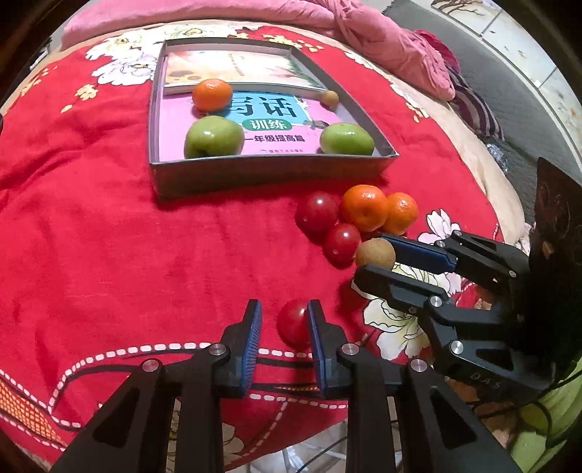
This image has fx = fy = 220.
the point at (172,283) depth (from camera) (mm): 119
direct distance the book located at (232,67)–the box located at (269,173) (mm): 202
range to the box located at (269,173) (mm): 158
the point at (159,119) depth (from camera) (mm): 158
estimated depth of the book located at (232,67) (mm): 218
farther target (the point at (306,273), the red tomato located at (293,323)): point at (306,273)
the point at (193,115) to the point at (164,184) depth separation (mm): 47
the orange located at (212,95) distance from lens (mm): 160
